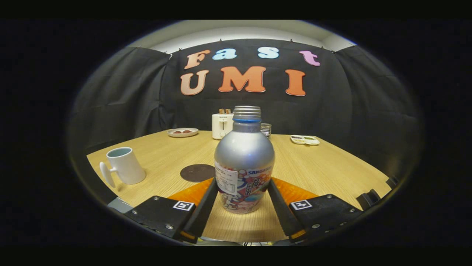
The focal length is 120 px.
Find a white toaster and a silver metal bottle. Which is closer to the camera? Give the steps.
White toaster: pixel (222, 125), depth ≈ 69.3 cm
Silver metal bottle: pixel (244, 154), depth ≈ 10.7 cm
Comparison: 10.7 < 69.3
Closer to the camera: silver metal bottle
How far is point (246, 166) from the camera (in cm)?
10.6
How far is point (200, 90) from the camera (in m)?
1.01
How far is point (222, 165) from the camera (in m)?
0.12
